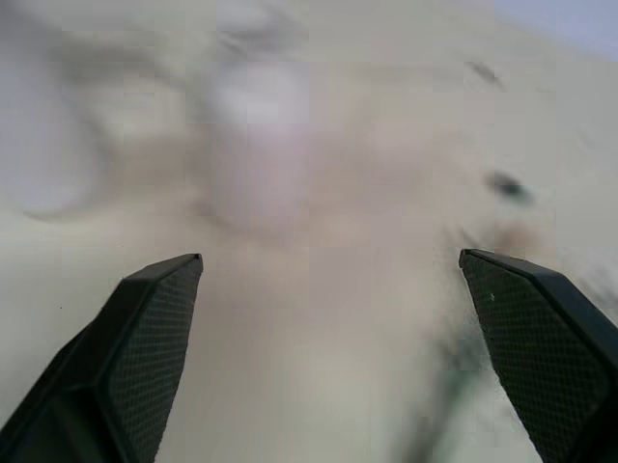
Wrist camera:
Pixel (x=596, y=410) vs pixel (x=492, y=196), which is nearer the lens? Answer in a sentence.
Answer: Checking pixel (x=596, y=410) against pixel (x=492, y=196), the one with less depth is pixel (x=596, y=410).
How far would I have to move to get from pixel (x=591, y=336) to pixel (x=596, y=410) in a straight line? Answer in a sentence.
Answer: Pixel (x=591, y=336) and pixel (x=596, y=410) are 0.4 inches apart.
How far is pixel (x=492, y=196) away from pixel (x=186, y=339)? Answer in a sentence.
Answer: The actual distance between pixel (x=492, y=196) and pixel (x=186, y=339) is close to 12.5 inches.
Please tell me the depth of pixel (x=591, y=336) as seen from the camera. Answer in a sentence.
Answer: The range from the camera to pixel (x=591, y=336) is 2.4 inches.
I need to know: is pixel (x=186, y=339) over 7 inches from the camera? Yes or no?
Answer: no
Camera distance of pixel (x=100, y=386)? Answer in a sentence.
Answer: The distance from the camera to pixel (x=100, y=386) is 2.2 inches.
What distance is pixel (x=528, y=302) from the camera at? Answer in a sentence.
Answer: Pixel (x=528, y=302) has a depth from the camera of 2.9 inches.
